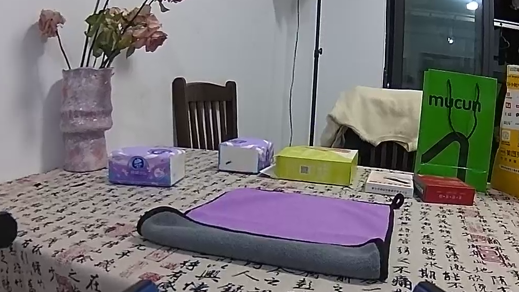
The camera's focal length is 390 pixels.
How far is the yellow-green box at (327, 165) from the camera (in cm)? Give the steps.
Actual size ≈ 17.3 cm
Edges: (275, 161), (356, 168)
Apparent size = sqrt((356 - 275)^2 + (168 - 161)^2) = 81 px
Depth = focal length * actual size / apparent size = 390 * 17.3 / 81 = 83.3 cm
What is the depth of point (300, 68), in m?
2.153
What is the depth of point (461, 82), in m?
0.795
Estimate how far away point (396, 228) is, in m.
0.555
